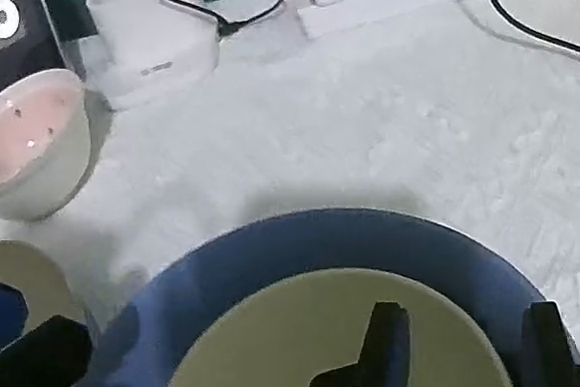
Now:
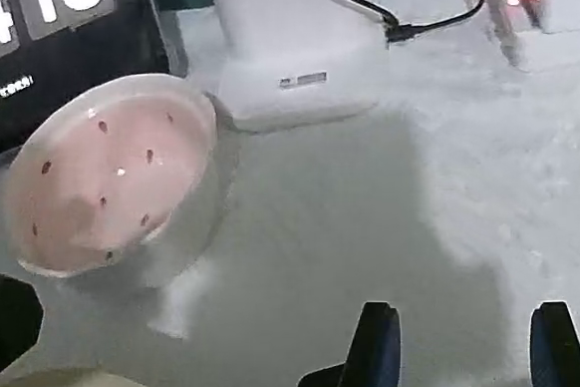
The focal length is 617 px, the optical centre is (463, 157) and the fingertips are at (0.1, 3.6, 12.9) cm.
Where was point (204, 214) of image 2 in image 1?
[80, 158]
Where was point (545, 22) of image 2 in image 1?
out of view
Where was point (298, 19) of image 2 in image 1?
[152, 27]
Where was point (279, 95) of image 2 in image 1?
[140, 81]
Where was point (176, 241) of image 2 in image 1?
[56, 168]
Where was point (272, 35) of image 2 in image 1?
[136, 42]
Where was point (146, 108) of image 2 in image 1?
[47, 96]
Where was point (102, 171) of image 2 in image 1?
[17, 143]
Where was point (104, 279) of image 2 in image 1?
[9, 202]
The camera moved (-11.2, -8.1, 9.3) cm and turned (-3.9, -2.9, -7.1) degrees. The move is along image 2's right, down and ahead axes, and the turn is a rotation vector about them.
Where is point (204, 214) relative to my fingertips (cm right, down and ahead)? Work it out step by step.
Match in image 1: (80, 158)
Lens distortion: too large to triangulate
Estimated depth: about 25.7 cm
Right of the camera: about -11.6 cm
Down from the camera: about 2.5 cm
From the fingertips = (right, down, depth) - fingertips = (-11.6, 2.5, 25.7) - (0.1, 3.6, 12.9) = (-11.7, -1.1, 12.8) cm
Between the fingers? no
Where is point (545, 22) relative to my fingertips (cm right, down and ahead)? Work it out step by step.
Match in image 1: out of view, so can't triangulate
Estimated depth: about 32.7 cm
Right of the camera: about 4.4 cm
Down from the camera: about -7.3 cm
From the fingertips = (right, down, depth) - fingertips = (4.4, -7.3, 32.7) - (0.1, 3.6, 12.9) = (4.3, -10.9, 19.8) cm
Between the fingers? no
